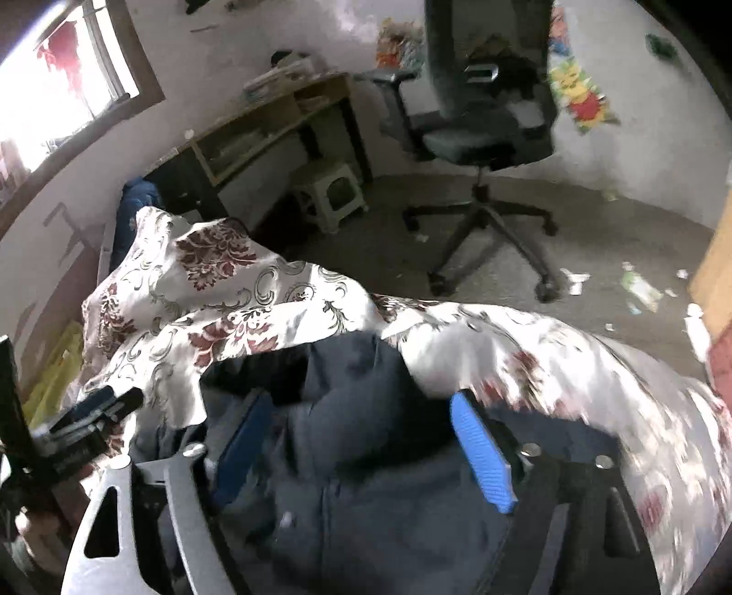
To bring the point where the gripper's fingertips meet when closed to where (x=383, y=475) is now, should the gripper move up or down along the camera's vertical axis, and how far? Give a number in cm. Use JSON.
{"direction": "down", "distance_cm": 8.5}

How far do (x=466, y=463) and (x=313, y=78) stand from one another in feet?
4.52

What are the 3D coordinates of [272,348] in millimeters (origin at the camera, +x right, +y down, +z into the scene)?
(-117, 40, 351)

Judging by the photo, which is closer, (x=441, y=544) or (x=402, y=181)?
(x=441, y=544)

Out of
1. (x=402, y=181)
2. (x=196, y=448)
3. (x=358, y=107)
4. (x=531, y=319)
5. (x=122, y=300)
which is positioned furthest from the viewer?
(x=402, y=181)

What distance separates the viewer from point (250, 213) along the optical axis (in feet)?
3.88

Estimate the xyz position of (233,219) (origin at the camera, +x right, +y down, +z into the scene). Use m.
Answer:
(-0.280, -0.212, 0.535)

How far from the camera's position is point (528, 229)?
1009 mm

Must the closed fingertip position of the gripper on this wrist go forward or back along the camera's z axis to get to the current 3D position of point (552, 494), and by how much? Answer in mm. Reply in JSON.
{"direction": "back", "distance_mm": 80}

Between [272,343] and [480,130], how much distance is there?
642 millimetres

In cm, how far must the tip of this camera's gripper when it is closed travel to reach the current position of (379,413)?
5.9

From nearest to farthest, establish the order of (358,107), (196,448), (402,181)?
(196,448) → (358,107) → (402,181)

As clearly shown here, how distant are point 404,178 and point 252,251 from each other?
4.238 ft

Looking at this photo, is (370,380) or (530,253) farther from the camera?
(530,253)

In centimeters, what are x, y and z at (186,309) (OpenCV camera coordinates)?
(-31.2, -1.4, 42.6)

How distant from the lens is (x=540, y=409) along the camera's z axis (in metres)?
0.22

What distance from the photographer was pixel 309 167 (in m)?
1.28

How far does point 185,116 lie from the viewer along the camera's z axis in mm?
706

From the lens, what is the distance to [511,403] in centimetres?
23.8

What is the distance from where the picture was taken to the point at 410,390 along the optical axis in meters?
0.19

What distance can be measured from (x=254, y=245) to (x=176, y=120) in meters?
0.78

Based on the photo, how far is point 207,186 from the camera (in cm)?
56.4

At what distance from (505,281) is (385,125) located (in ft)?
2.20

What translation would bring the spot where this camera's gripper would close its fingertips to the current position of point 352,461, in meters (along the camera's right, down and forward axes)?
(-0.009, 0.071, 0.060)

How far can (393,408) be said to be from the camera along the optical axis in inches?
7.20

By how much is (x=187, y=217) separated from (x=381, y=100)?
1.20 meters

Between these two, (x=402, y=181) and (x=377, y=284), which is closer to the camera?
(x=377, y=284)
